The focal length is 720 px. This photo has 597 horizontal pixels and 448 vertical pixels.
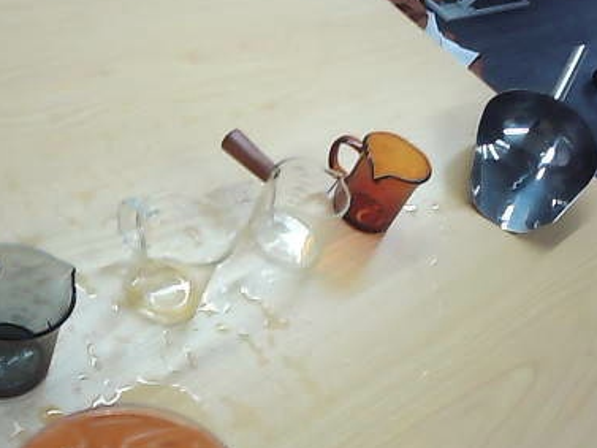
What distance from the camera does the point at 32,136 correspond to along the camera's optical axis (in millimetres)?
513

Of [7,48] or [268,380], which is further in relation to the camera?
[7,48]

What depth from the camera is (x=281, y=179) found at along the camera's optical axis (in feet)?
1.88

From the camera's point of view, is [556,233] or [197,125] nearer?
[197,125]

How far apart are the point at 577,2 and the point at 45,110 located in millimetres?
3594

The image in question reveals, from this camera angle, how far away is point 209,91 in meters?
0.63

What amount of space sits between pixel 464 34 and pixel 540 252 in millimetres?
2401

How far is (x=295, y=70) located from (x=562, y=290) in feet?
1.06

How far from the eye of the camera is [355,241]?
568 millimetres

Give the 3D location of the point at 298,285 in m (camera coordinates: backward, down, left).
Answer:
(-0.511, 0.044, 0.000)

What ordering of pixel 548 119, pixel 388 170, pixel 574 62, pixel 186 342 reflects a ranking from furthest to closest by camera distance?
1. pixel 574 62
2. pixel 548 119
3. pixel 388 170
4. pixel 186 342

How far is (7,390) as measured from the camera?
14.53 inches

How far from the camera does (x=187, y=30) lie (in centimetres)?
68.6

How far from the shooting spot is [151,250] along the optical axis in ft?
1.58

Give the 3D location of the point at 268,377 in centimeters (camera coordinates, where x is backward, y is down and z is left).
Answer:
(-44.6, 9.6, 1.9)

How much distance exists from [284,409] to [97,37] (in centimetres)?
37.1

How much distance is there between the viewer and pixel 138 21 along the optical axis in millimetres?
665

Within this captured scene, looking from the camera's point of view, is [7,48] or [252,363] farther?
[7,48]

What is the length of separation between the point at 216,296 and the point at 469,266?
0.23 meters

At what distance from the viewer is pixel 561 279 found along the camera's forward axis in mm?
636

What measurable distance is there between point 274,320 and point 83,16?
13.32 inches

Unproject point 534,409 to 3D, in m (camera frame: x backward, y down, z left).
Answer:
(-0.514, 0.133, -0.169)

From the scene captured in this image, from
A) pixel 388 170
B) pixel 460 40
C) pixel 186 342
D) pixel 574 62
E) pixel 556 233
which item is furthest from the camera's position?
pixel 460 40
